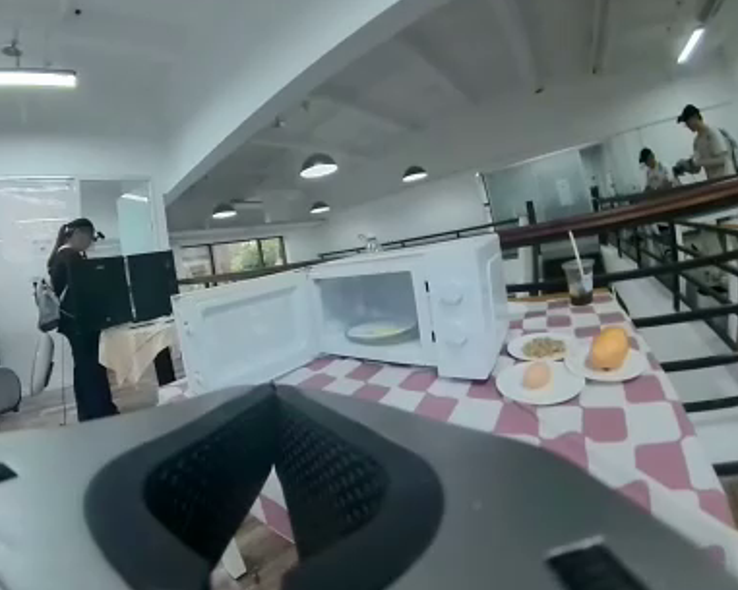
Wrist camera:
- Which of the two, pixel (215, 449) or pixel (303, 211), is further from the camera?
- Pixel (303, 211)
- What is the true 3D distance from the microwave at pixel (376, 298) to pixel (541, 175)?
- Roughly 450 cm
